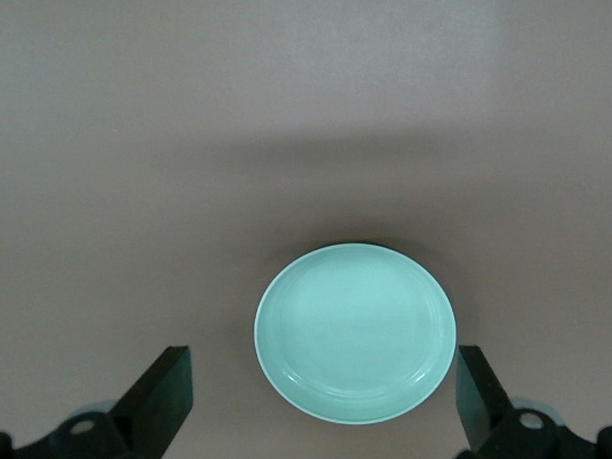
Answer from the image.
lateral correction for the green plate located at [355, 332]: Right.
the green plate located at [355, 332] forward separation from the fingertips along the approach axis: 288 millimetres.
